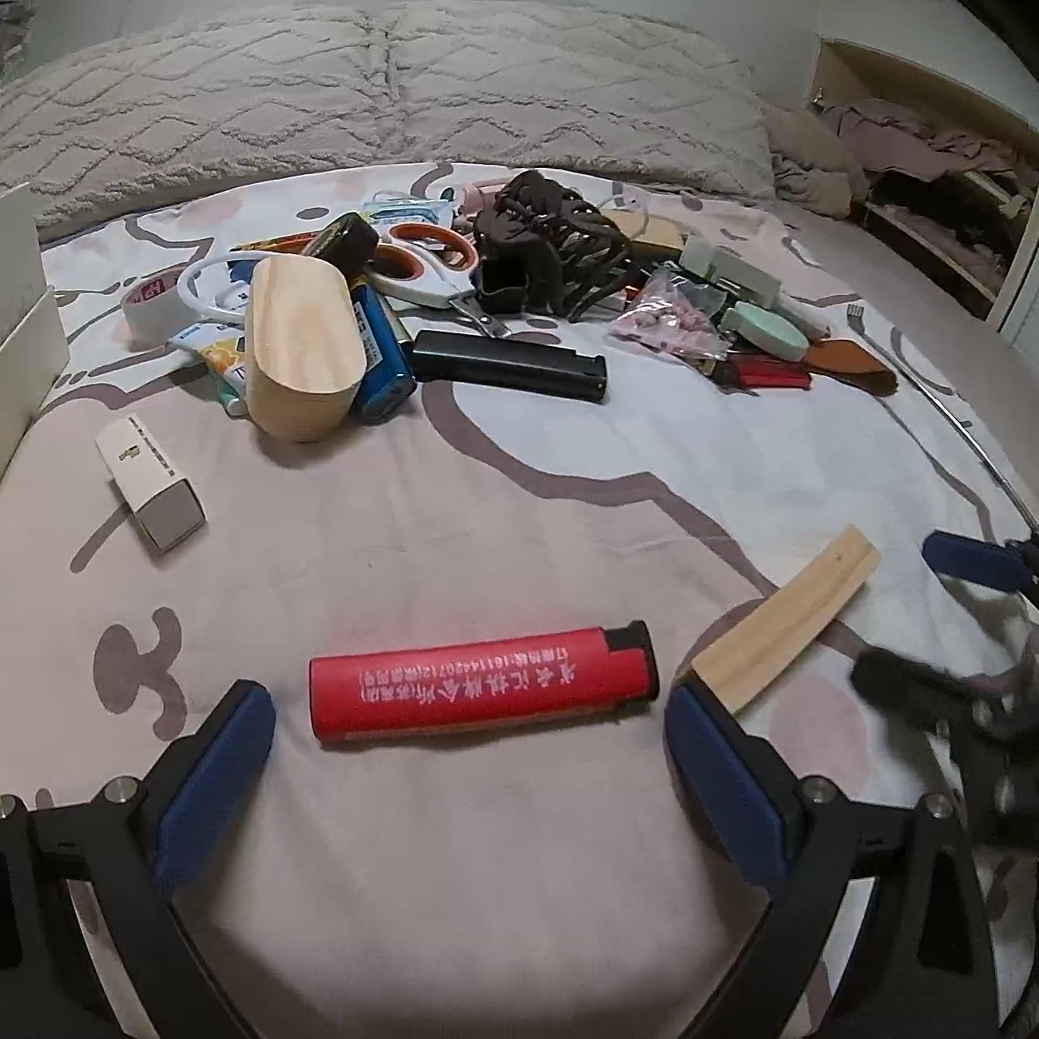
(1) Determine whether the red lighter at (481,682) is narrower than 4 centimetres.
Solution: Yes.
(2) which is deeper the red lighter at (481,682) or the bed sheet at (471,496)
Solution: bed sheet
